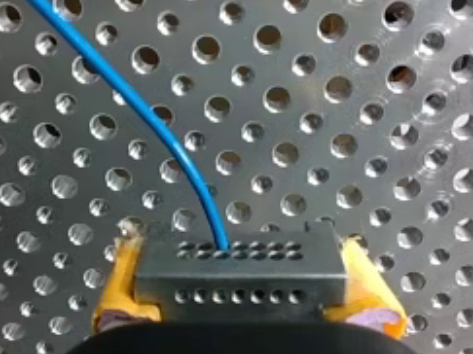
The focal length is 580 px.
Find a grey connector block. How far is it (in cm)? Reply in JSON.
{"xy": [275, 279], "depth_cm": 11.2}
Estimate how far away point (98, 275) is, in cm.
23.0
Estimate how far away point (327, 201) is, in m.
0.210
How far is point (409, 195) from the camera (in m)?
0.210
